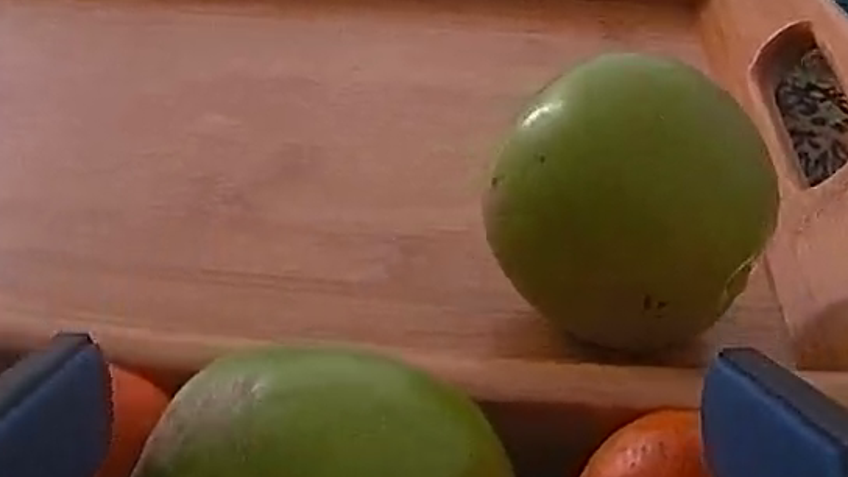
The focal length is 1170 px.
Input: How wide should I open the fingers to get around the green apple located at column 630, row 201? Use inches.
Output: Best guess: 2.2 in.
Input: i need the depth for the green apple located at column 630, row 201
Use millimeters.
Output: About 210 mm.
